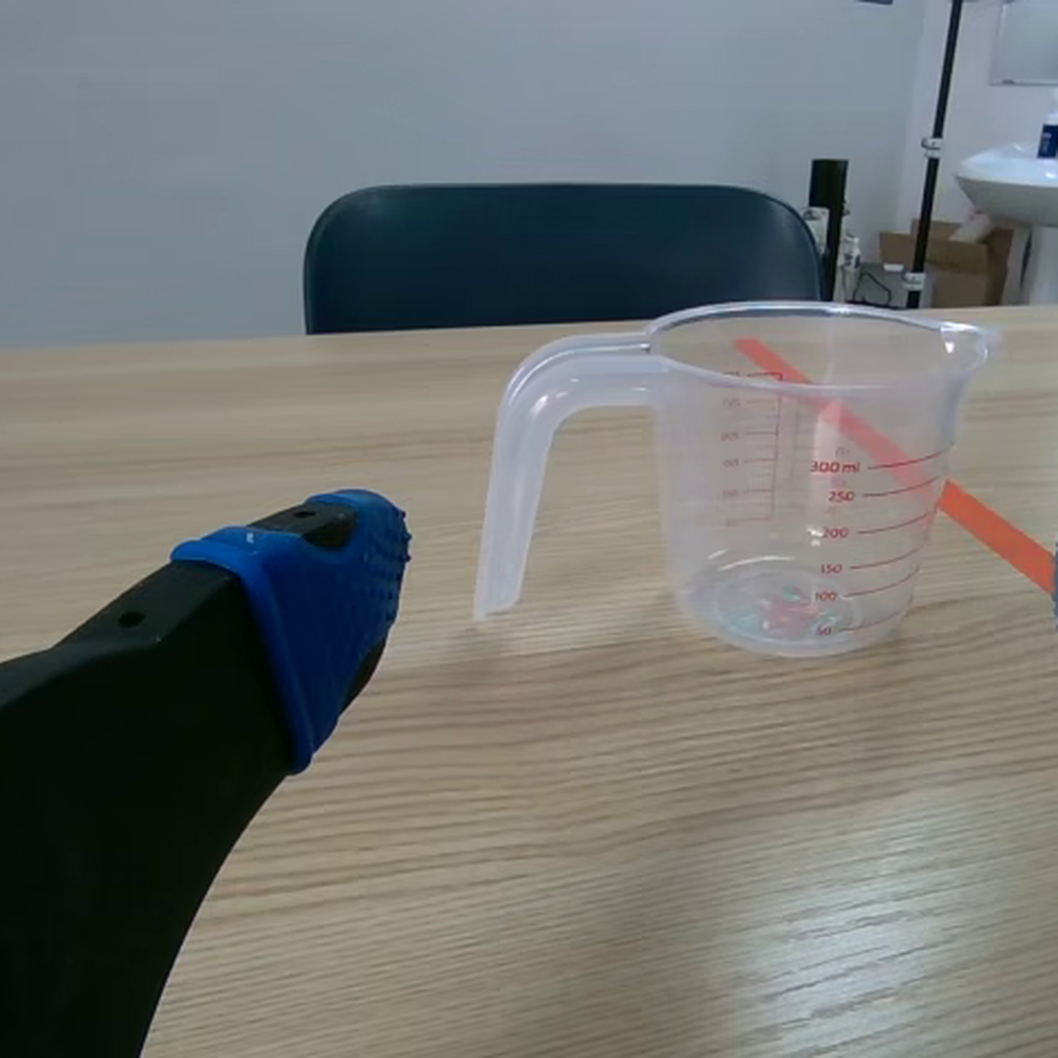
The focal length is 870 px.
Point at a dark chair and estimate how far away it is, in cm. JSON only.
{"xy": [554, 252], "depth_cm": 73.6}
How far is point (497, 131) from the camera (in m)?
1.039
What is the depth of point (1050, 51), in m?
2.023
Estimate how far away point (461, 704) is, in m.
0.235
